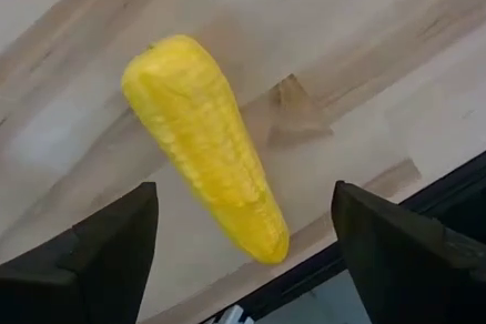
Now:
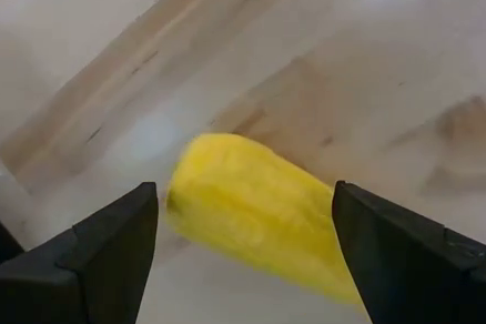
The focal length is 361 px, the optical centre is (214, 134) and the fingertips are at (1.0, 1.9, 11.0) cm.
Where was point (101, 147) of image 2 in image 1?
[8, 135]
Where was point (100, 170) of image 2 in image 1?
[9, 157]
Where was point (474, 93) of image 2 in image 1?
[292, 70]
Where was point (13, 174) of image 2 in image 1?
out of view
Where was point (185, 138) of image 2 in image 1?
[87, 119]
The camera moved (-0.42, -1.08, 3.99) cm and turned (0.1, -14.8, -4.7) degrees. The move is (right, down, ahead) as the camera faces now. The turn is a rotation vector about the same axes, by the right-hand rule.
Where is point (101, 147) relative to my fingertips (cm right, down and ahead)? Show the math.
In image 1: (8, 135)
Lens distortion: small
Corrected for the turn = (8, 135) rotated by (-0.1, 14.8, 4.7) degrees = (118, 124)
Parallax in y = 124 - 147 = -23 px
Pixels from centre = 124 - 134 = -10 px
Depth = (focal length * move down - pixels from centre * move ahead) / parallax = (361 * (-1.08) - (-10) * 3.99) / (-23) = (-389.88 - (-39.9)) / (-23) = -349.98 / (-23) = 15.2 cm
Right of the camera = (x - centre x) * depth / focal length = (101 - 214) * 15.2 / 361 = -4.8 cm
Down from the camera = (y - centre y) * depth / focal length = (147 - 134) * 15.2 / 361 = 0.5 cm
From the fingertips = (right, down, depth) - fingertips = (-4.8, 0.5, 15.2) - (1.0, 1.9, 11.0) = (-5.8, -1.4, 4.2) cm
If I closed now, would that point be between the fingertips? no
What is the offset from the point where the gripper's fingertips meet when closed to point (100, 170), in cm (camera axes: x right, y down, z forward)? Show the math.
In image 1: (9, 157)
Lens distortion: small
Corrected for the turn = (9, 157) rotated by (-0.1, 14.8, 4.7) degrees = (118, 144)
Parallax in y = 144 - 170 = -26 px
Pixels from centre = 144 - 134 = 10 px
Depth = (focal length * move down - pixels from centre * move ahead) / parallax = (361 * (-1.08) - 10 * 3.99) / (-26) = (-389.88 - 39.9) / (-26) = -429.78 / (-26) = 16.5 cm
Right of the camera = (x - centre x) * depth / focal length = (100 - 214) * 16.5 / 361 = -5.2 cm
Down from the camera = (y - centre y) * depth / focal length = (170 - 134) * 16.5 / 361 = 1.6 cm
From the fingertips = (right, down, depth) - fingertips = (-5.2, 1.6, 16.5) - (1.0, 1.9, 11.0) = (-6.2, -0.3, 5.5) cm
If I closed now, would that point be between the fingertips? no
